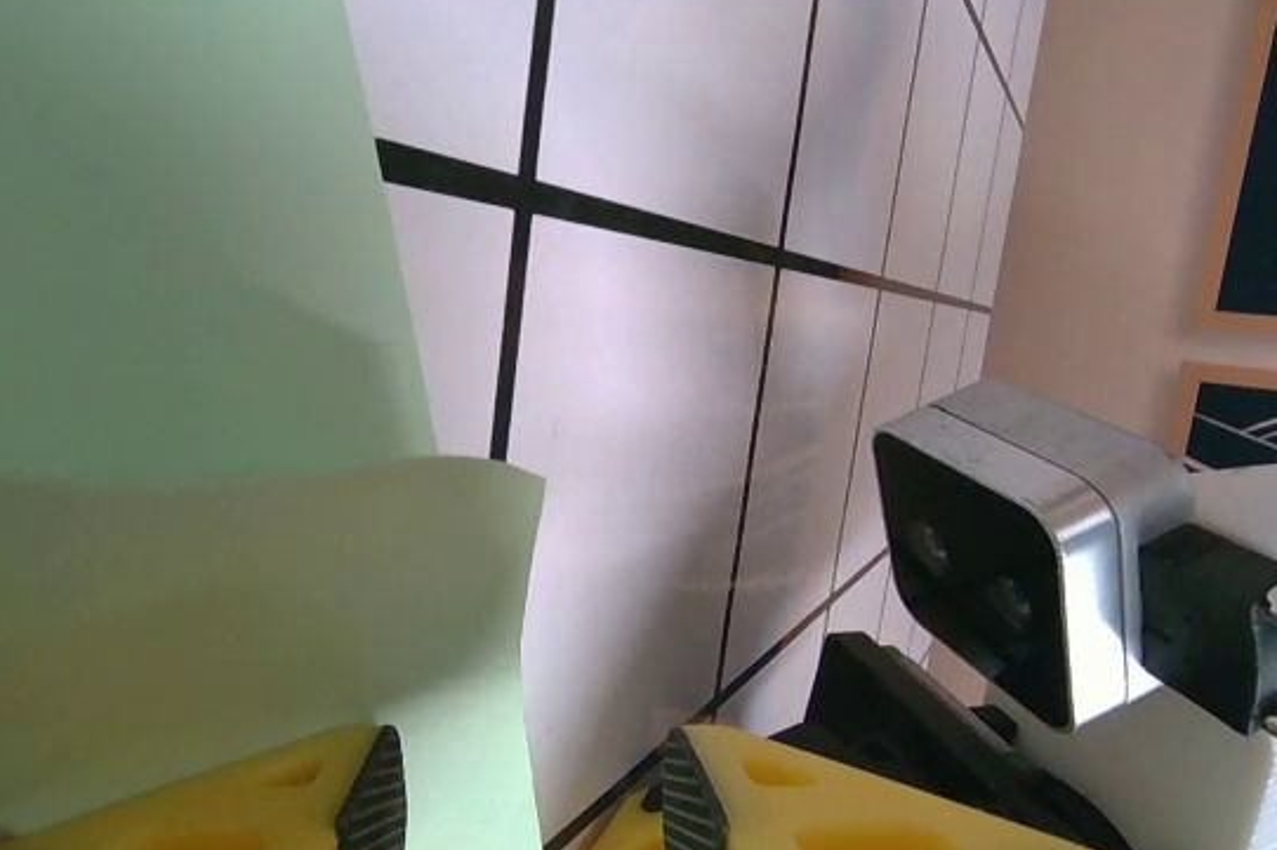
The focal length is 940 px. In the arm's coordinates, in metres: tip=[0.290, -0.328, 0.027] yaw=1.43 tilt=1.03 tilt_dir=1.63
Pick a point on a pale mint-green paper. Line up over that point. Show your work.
Pale mint-green paper: pixel (90, 328)
Spot straight below the gripper: (374, 703)
Error right in the image ≈ -0.028 m
Error up in the image ≈ 0.048 m
Image right, in the arm's axes = (cos(yaw), sin(yaw)) = (cos(1.43), sin(1.43)) = (0.140, 0.990)
Image up, in the arm's axes = (-sin(yaw), cos(yaw)) = (-0.990, 0.140)
Move = error right · image right + error up · image up = -0.028 · (0.140, 0.990) + 0.048 · (-0.990, 0.140) = (-0.051, -0.021) m
Target = tip + move = (0.290, -0.328) + (-0.051, -0.021) = (0.239, -0.349) m
Distance to move = √((-0.051)² + (-0.021)²) = 0.055 m
Lined up to begin with (within 0.02 m)? 0.055 ≥ 0.02, so no
